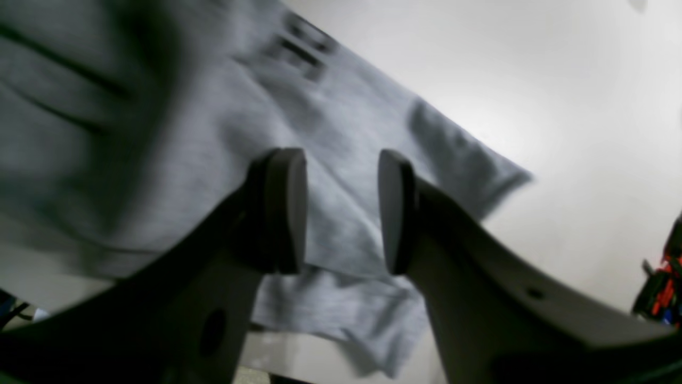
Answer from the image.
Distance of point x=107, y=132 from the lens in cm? 16.8 centimetres.
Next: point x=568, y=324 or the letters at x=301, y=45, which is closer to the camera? Point x=568, y=324.
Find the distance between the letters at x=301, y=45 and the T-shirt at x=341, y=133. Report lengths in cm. 6.8 centimetres.
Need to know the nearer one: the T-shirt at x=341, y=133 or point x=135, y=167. Point x=135, y=167.
